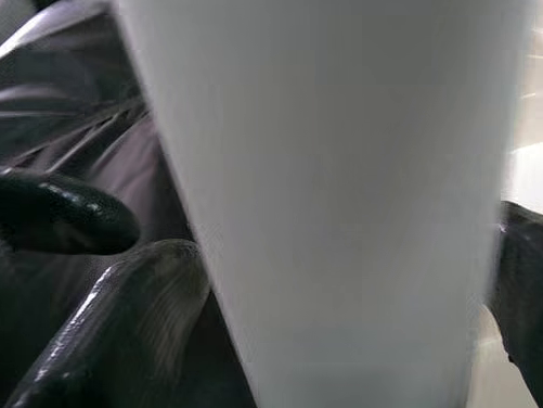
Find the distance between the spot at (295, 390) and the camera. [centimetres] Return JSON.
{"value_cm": 7.4}
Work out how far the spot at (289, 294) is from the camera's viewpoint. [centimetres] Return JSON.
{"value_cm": 6.4}
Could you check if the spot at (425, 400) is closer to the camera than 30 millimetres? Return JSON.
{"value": false}
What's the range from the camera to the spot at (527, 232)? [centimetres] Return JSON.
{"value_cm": 7.2}
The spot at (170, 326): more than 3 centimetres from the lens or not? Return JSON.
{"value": true}
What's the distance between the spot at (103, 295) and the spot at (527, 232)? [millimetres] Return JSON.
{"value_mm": 71}
